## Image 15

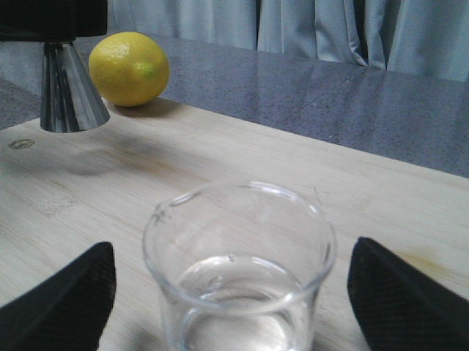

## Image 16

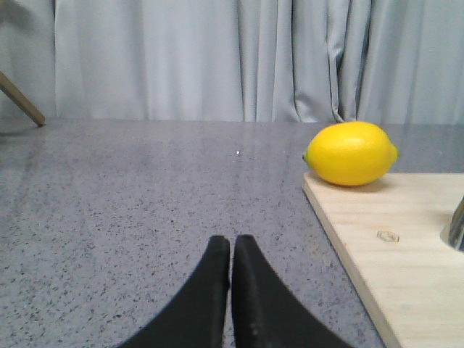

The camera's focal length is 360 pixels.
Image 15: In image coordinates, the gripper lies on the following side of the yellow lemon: right.
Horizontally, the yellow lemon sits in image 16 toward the right.
